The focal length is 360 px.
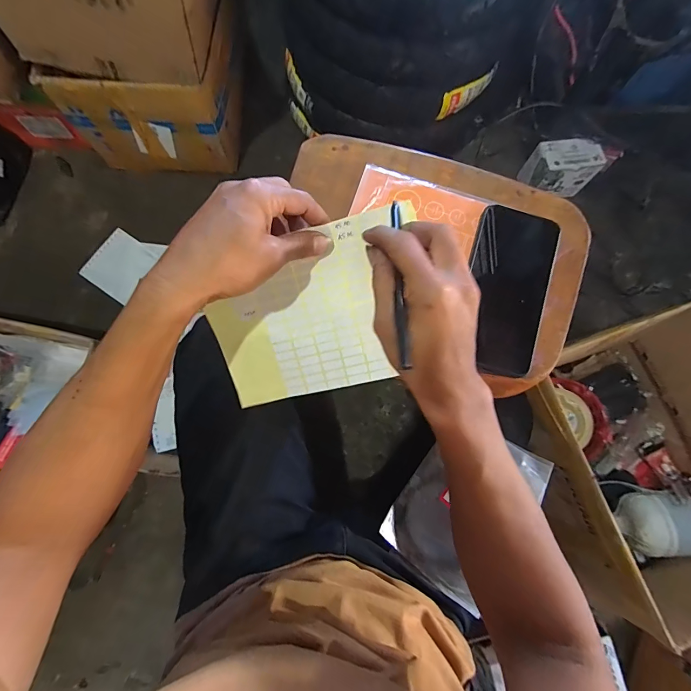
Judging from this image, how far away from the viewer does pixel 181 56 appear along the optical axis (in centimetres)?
62.4

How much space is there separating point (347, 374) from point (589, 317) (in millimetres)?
819

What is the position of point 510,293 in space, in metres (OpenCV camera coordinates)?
(0.166, -0.052, 0.364)

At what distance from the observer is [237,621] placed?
388mm

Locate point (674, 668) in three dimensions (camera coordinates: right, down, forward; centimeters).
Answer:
(57.7, 56.7, 63.7)

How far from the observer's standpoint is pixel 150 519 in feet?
2.48

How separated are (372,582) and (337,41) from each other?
0.84 meters

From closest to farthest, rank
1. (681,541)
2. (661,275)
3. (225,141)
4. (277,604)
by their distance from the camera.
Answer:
(277,604) → (681,541) → (225,141) → (661,275)

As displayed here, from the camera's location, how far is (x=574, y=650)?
0.859ft

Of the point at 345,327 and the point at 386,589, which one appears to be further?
the point at 386,589

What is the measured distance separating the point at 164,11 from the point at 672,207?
1117 millimetres

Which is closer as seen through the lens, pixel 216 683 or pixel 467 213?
pixel 216 683

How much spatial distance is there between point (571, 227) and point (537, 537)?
1.003ft

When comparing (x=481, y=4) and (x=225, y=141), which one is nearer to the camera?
(x=481, y=4)

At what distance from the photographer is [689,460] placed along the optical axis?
733 mm

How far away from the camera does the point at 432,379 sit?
10.42 inches

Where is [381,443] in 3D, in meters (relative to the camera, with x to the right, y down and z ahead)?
(0.079, 0.214, 0.795)

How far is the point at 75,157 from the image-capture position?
34.77 inches

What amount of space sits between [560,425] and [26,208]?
4.024ft

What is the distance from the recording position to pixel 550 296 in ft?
1.22

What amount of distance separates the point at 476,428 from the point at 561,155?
81.6cm

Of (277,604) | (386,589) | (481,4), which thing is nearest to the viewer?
(277,604)

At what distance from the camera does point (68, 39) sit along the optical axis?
24.85 inches
